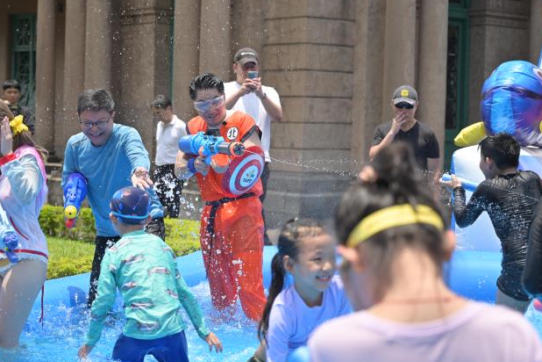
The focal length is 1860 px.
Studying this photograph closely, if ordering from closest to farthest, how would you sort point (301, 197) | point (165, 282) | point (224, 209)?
point (165, 282) → point (224, 209) → point (301, 197)

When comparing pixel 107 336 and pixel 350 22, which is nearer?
pixel 107 336

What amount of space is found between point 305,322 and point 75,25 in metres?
23.5

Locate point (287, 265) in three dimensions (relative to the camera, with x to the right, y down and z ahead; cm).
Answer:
(6, 33, 735)

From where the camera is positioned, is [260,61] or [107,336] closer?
[107,336]

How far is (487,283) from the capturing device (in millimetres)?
14813

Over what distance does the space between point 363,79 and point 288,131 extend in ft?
4.07

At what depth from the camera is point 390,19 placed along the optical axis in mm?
24662

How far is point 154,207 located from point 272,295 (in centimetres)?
424

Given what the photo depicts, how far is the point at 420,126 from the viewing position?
15944 millimetres

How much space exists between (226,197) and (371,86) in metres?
13.2

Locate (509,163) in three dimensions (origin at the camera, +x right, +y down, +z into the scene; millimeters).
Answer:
(1287, -92, 10044)

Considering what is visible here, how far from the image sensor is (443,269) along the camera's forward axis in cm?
367

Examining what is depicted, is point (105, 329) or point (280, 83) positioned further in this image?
point (280, 83)

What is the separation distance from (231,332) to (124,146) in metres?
1.50

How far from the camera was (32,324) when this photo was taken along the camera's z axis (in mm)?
12577

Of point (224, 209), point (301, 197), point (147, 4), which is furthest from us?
point (147, 4)

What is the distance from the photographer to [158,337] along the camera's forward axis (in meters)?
8.93

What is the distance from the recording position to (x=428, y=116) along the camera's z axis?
24996 mm

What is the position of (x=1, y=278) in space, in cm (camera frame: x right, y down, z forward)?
(-152, 55, 1045)

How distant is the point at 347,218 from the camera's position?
371 centimetres

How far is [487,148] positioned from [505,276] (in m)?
0.72

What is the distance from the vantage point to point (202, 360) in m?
11.2
